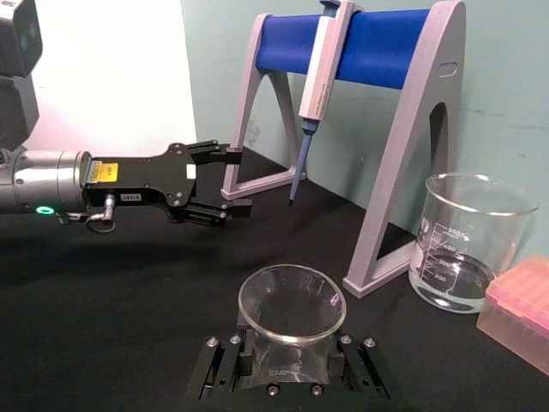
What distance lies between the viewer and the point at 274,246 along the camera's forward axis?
0.44 meters

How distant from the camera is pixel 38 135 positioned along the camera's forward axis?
85.3 centimetres

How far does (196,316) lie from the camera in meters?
0.33

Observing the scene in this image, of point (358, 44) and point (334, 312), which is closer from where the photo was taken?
point (334, 312)

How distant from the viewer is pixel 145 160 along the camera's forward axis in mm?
327

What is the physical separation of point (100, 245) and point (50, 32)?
643mm

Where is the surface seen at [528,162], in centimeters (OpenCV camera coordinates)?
(25.3, -4.3, 33.0)

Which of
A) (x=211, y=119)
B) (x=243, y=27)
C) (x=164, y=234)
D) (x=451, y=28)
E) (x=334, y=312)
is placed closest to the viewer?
(x=334, y=312)

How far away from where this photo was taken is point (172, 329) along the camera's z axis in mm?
316

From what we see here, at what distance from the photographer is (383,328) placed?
31.9 centimetres

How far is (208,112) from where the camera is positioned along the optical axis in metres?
0.95

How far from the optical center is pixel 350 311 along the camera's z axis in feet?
1.12

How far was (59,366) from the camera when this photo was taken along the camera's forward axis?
0.28 meters

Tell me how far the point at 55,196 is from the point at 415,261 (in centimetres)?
35.0

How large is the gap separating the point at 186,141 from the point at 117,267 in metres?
0.74

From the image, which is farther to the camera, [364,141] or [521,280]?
[364,141]

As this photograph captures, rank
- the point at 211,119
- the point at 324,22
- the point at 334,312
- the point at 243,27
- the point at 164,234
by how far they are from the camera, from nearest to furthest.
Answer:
the point at 334,312
the point at 324,22
the point at 164,234
the point at 243,27
the point at 211,119

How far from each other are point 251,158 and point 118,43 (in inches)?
19.31

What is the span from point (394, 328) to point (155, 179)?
26.5 centimetres

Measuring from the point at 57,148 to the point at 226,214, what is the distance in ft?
2.63

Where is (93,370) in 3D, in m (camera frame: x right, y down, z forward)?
(-0.148, 0.136, 0.277)

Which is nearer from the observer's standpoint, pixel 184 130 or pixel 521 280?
pixel 521 280

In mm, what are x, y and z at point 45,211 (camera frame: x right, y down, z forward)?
(-202, 5, 297)
